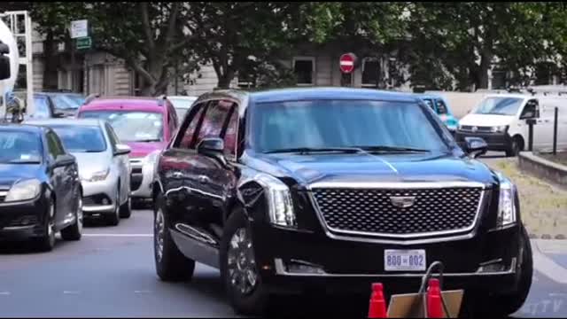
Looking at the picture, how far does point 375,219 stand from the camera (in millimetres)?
9227

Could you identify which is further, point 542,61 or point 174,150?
point 542,61

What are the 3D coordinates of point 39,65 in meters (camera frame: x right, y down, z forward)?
(-13.78, -5.33, 74.06)

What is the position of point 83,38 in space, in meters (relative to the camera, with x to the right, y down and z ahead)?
(-6.77, -4.10, 44.44)

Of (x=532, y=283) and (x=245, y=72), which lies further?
(x=245, y=72)

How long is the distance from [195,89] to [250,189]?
191 ft

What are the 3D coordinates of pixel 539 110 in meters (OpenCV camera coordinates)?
(7.85, -1.51, 40.16)

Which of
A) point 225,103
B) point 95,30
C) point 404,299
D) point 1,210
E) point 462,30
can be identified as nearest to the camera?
point 404,299

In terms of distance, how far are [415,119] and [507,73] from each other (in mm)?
57371

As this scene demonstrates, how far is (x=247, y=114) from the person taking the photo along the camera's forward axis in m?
10.7

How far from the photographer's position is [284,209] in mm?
9234

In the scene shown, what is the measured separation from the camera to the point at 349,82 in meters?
64.2

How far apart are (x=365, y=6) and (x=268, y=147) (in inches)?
1907

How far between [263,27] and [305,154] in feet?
146

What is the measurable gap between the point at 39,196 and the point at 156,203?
8.45 feet

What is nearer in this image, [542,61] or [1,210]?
[1,210]

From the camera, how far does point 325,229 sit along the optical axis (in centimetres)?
917

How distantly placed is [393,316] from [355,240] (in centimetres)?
114

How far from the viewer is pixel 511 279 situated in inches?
377

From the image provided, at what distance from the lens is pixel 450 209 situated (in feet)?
30.7

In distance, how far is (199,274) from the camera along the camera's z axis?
513 inches

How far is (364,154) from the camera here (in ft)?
33.1

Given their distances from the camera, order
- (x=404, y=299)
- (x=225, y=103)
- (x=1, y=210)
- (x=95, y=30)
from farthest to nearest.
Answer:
(x=95, y=30), (x=1, y=210), (x=225, y=103), (x=404, y=299)
